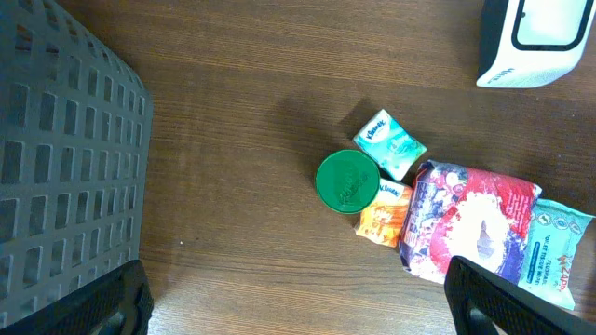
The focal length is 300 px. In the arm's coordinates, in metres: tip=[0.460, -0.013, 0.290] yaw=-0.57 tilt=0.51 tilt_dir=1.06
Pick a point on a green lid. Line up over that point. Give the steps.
Green lid: at (348, 177)
Spot straight below the gripper: (305, 205)
Gap right in the image ≈ 0.045 m
Gap up in the image ≈ 0.036 m
Image right, in the arm's axes = (cos(yaw), sin(yaw)) = (cos(-0.57), sin(-0.57)) = (0.842, -0.540)
Image up, in the arm's axes = (-sin(yaw), cos(yaw)) = (0.540, 0.842)
Move = gap right · image right + gap up · image up = 0.045 · (0.842, -0.540) + 0.036 · (0.540, 0.842) = (0.057, 0.006) m
Goal = tip + move = (0.460, -0.013) + (0.057, 0.006) = (0.517, -0.007) m
Length of the move = √(0.057² + 0.006²) = 0.057 m
Lined up before the move (within 0.02 m)? 0.057 ≥ 0.02, so no
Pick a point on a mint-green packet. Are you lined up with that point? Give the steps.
Mint-green packet: at (560, 222)
Spot straight below the gripper: (305, 205)
Gap right in the image ≈ 0.292 m
Gap up in the image ≈ -0.014 m
Image right, in the arm's axes = (cos(yaw), sin(yaw)) = (cos(-0.57), sin(-0.57)) = (0.842, -0.540)
Image up, in the arm's axes = (-sin(yaw), cos(yaw)) = (0.540, 0.842)
Move = gap right · image right + gap up · image up = 0.292 · (0.842, -0.540) + (-0.014) · (0.540, 0.842) = (0.238, -0.169) m
Goal = tip + move = (0.460, -0.013) + (0.238, -0.169) = (0.698, -0.182) m
Length of the move = √(0.238² + (-0.169)²) = 0.292 m
Lined up (within 0.02 m)? 0.292 ≥ 0.02, so no
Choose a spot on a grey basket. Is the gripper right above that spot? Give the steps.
Grey basket: at (77, 102)
Spot straight below the gripper: (305, 205)
Gap right in the image ≈ -0.189 m
Gap up in the image ≈ 0.095 m
Image right, in the arm's axes = (cos(yaw), sin(yaw)) = (cos(-0.57), sin(-0.57)) = (0.842, -0.540)
Image up, in the arm's axes = (-sin(yaw), cos(yaw)) = (0.540, 0.842)
Move = gap right · image right + gap up · image up = -0.189 · (0.842, -0.540) + 0.095 · (0.540, 0.842) = (-0.108, 0.182) m
Goal = tip + move = (0.460, -0.013) + (-0.108, 0.182) = (0.352, 0.169) m
Length of the move = √((-0.108)² + 0.182²) = 0.212 m
Lined up (within 0.02 m)? 0.212 ≥ 0.02, so no
